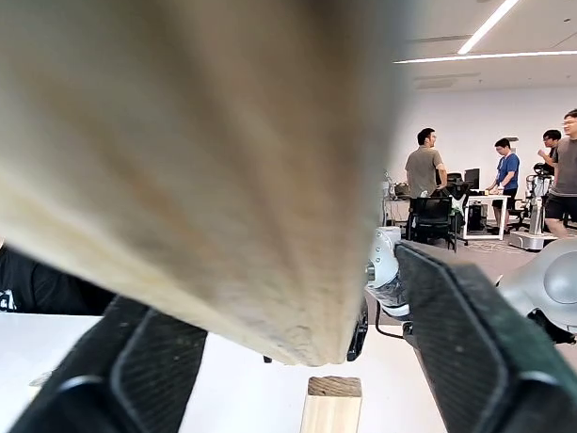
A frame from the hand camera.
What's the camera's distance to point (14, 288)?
Looks like 31.3in.

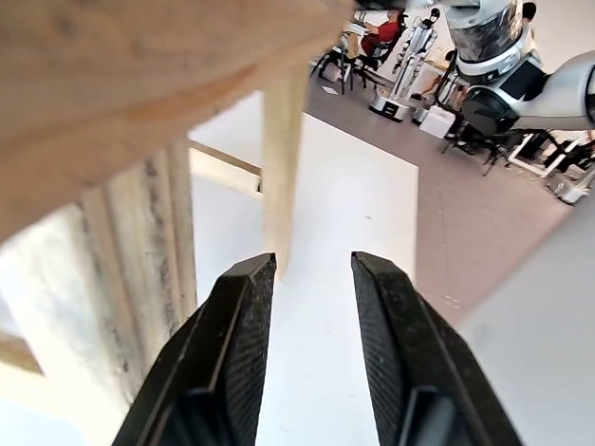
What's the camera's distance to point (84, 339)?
Looks like 3.2in.

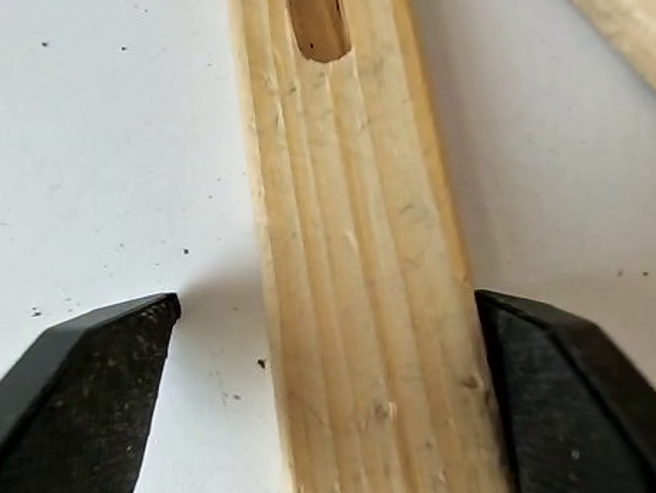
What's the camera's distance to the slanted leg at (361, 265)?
Looks like 3.6in.

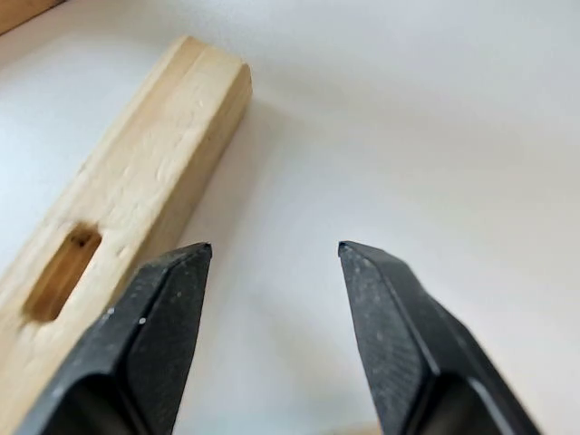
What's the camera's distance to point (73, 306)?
Looks like 3.2in.

